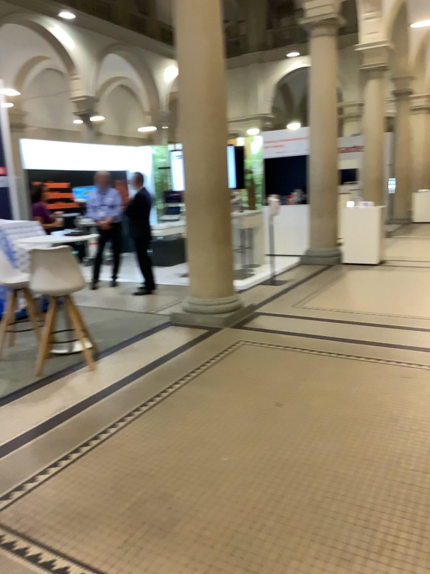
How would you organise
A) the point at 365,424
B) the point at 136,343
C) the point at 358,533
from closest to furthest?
the point at 358,533 → the point at 365,424 → the point at 136,343

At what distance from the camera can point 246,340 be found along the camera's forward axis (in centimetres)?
459

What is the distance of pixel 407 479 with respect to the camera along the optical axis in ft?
7.86

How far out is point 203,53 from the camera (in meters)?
4.81

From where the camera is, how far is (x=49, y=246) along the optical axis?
4.12 m

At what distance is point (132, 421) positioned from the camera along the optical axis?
312 cm

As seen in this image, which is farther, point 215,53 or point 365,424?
point 215,53

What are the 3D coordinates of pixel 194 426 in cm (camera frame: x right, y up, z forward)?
(-12, -92, 303)

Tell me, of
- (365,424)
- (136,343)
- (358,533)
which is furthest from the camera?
(136,343)

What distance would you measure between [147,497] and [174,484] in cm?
16

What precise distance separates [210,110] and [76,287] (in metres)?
2.32

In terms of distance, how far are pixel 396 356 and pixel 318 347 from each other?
66cm

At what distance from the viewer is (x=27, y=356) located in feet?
14.9

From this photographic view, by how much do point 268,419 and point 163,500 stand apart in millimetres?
967

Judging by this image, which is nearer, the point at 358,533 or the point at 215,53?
the point at 358,533

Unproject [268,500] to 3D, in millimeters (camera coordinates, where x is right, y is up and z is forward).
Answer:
(261, -1045, 2293)

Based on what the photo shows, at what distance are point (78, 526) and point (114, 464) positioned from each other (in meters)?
0.50

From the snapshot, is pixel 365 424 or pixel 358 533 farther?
pixel 365 424

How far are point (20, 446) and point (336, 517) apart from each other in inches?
73.1

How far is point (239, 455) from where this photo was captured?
2.69m

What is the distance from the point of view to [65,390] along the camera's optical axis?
369 centimetres

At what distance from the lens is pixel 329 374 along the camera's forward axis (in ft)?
12.2

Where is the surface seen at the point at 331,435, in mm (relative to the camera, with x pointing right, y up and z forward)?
(695, -912, 2844)
